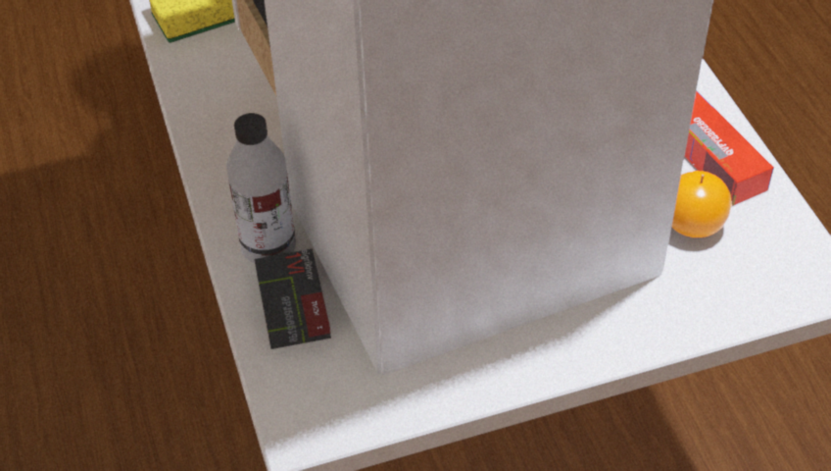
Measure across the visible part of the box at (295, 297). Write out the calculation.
True span ≈ 5.7 cm
Opposite edges: (263, 304), (322, 293)
Span in pixels = √((322 - 263)² + (304 - 293)²) = 60 px
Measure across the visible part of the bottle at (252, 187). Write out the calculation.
True span ≈ 5.5 cm
Opposite edges: (230, 191), (287, 181)
Span in pixels = √((287 - 230)² + (191 - 181)²) = 58 px
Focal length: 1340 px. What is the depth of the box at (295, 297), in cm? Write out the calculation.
Depth = focal length × true span / span in pixels = 1340 × 5.7 / 60 = 127.3 cm
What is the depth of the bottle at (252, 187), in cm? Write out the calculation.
Depth = focal length × true span / span in pixels = 1340 × 5.5 / 58 = 127.1 cm
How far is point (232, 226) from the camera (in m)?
1.381
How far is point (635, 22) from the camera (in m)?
1.054
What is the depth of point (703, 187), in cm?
131.9
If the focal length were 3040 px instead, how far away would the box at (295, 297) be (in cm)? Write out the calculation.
Depth = focal length × true span / span in pixels = 3040 × 5.7 / 60 = 288.8 cm
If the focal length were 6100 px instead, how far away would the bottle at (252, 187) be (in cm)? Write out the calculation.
Depth = focal length × true span / span in pixels = 6100 × 5.5 / 58 = 578.4 cm
